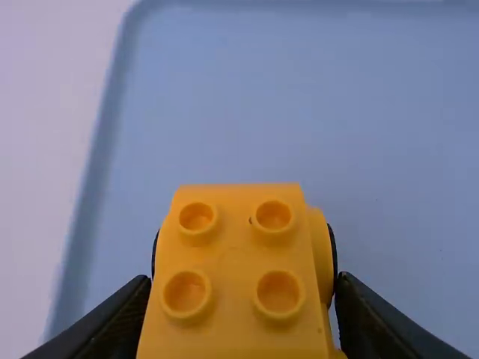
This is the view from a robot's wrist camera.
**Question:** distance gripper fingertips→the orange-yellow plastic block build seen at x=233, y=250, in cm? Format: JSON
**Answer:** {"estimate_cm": 2.8}

